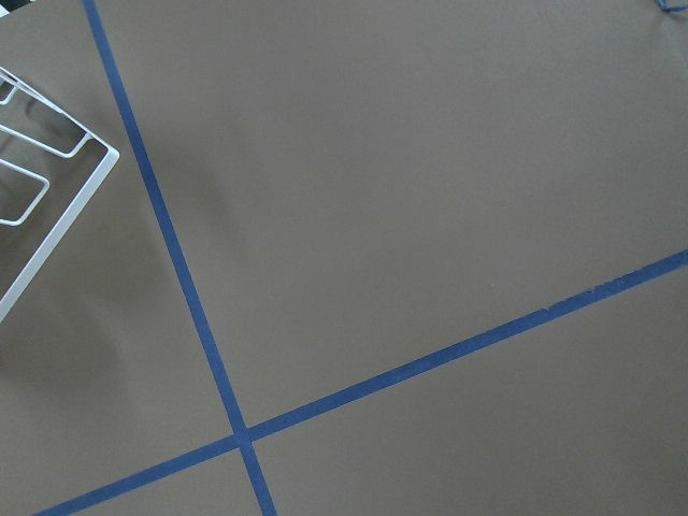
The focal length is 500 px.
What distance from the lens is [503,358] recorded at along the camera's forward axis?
344 millimetres

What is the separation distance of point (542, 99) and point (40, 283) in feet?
1.328

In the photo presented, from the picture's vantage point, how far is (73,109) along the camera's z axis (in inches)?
15.91

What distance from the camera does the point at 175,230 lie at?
382 millimetres

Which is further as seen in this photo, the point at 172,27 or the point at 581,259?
the point at 172,27

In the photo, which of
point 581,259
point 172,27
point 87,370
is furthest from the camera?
point 172,27

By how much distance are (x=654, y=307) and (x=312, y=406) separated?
24.4 cm

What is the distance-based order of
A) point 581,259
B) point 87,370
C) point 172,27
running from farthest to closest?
point 172,27, point 87,370, point 581,259

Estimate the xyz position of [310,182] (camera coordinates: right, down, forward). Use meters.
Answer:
(-0.026, -0.059, 0.374)

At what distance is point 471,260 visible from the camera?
0.354 metres

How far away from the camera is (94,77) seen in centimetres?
40.5

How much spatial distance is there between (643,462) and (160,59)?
0.458 metres

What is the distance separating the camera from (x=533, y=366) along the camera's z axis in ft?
1.121

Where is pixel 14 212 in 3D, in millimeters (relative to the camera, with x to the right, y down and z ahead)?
(-263, -39, 397)

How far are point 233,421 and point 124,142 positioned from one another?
23.3 cm

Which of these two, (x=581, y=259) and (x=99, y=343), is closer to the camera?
(x=581, y=259)

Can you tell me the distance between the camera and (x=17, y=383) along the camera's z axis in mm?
383

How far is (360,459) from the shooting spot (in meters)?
0.348

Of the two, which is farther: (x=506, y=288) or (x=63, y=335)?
(x=63, y=335)

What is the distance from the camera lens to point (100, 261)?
38.6 cm

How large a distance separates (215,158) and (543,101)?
0.810 feet

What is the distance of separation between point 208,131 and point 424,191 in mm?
173

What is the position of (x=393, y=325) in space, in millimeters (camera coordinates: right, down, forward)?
(35, 46, 355)
